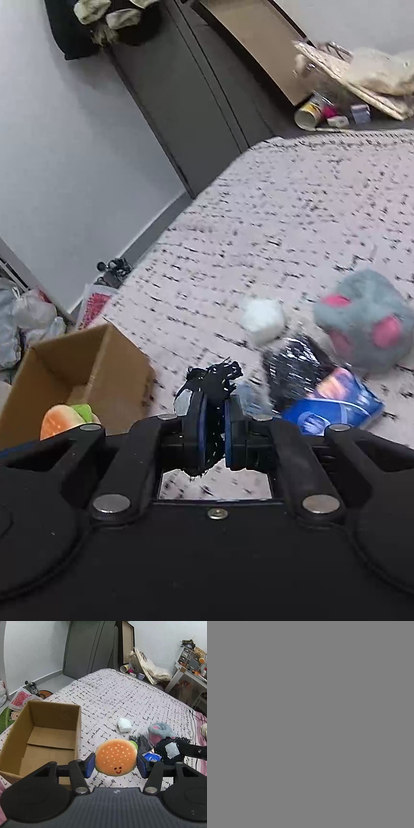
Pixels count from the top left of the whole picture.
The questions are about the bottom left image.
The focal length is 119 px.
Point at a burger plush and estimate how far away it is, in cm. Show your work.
Position in the image: (116, 757)
Opposite edges: (95, 755), (136, 759)
Size in pixels = √((136 - 95)² + (759 - 755)²) = 41 px
Real size ≈ 4.8 cm
Depth = focal length × real size / size in pixels = 119 × 4.8 / 41 = 13.9 cm
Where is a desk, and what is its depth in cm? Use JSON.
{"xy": [201, 681], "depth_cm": 60.7}
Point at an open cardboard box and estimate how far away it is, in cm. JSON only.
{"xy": [38, 732], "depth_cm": 28.4}
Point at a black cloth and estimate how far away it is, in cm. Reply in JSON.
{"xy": [170, 750], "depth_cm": 17.6}
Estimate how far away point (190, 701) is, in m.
0.964
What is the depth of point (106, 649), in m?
1.130
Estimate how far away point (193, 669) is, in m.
0.601
